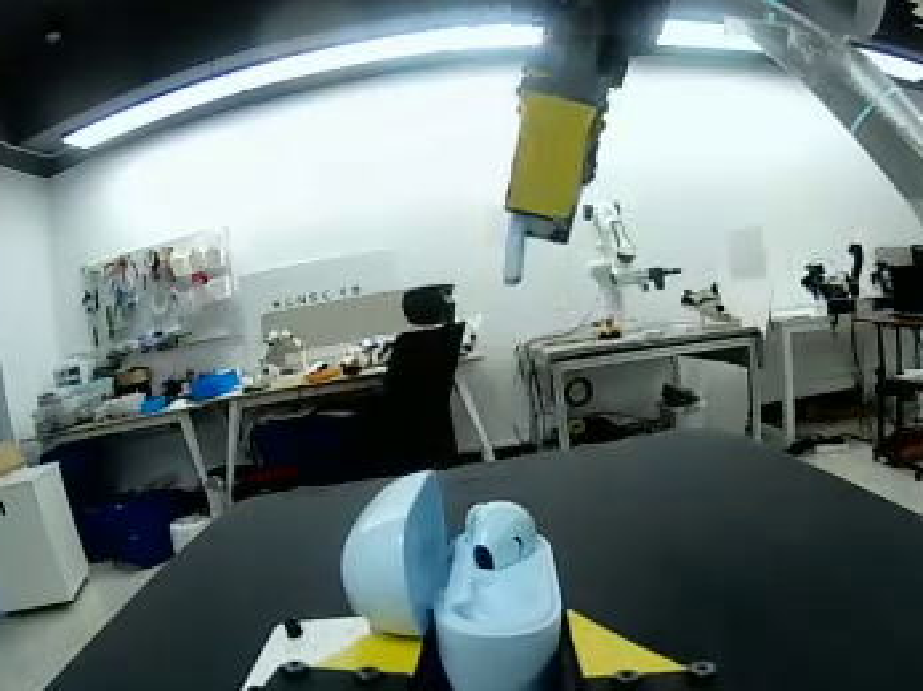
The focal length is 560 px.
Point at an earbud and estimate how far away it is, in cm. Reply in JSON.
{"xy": [501, 532], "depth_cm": 11.8}
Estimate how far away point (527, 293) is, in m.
3.088
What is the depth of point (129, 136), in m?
2.778
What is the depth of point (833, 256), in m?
3.105
